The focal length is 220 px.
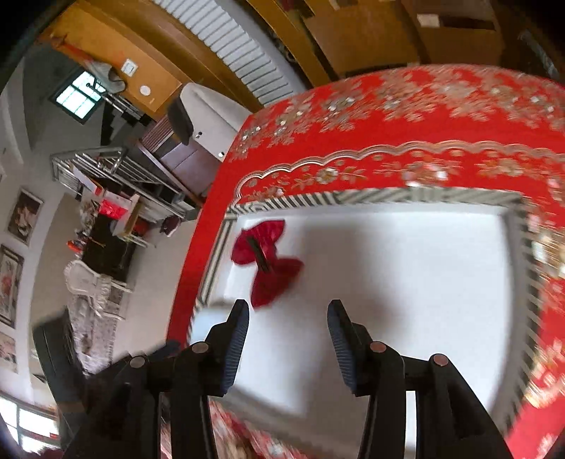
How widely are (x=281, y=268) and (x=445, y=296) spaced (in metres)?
0.160

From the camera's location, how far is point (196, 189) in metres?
0.931

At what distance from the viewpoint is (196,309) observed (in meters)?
0.239

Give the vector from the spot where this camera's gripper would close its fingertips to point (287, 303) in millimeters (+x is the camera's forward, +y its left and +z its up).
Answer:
(89, -1, -18)

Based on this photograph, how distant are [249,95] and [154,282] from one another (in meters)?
1.970

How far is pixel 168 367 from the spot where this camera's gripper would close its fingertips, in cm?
7.8

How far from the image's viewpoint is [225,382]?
67 millimetres

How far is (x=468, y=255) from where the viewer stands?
5.40 inches

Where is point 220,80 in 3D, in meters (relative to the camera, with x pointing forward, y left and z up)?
(0.723, 0.286, 0.762)

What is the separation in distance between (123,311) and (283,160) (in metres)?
3.041

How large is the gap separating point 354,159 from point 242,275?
20.4 centimetres

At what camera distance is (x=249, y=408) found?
6.91 inches

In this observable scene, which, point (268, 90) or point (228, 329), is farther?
point (268, 90)

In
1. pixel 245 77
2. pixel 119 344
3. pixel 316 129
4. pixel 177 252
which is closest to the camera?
pixel 316 129

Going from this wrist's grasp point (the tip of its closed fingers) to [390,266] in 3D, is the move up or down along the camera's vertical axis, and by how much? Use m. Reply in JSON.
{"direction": "up", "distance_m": 0.023}

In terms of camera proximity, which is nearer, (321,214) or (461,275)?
(461,275)

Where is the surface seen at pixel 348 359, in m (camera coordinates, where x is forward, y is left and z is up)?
(0.074, -0.025, -0.042)

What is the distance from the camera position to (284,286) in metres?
0.219

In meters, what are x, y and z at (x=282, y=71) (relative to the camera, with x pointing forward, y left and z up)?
(0.718, 0.011, 0.789)

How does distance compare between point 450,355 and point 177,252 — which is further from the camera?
point 177,252

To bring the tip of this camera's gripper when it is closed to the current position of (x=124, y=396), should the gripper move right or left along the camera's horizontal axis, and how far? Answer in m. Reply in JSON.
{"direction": "left", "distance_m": 0.058}

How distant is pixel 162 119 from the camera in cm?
63.5

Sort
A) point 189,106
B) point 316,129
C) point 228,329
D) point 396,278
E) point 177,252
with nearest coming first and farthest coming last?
point 228,329
point 396,278
point 316,129
point 189,106
point 177,252

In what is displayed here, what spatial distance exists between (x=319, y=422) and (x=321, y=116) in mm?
423

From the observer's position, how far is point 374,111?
0.261 metres

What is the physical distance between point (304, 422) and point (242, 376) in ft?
0.286

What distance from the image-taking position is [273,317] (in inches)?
8.69
